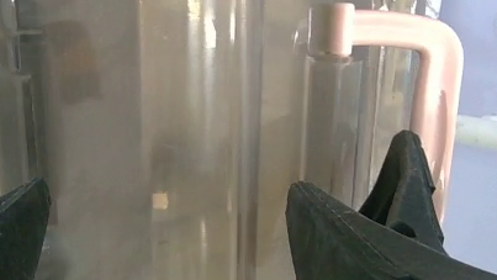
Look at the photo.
### what's the side-to-side gap from the fingers to the handle seen at x=427, y=36
Use cm. Answer in a sentence.
I'd say 10.8cm right.

### Would the gripper still be short of the handle seen at x=427, y=36 after advancing 3.6cm in the direction it points? Answer yes or no.
Yes.

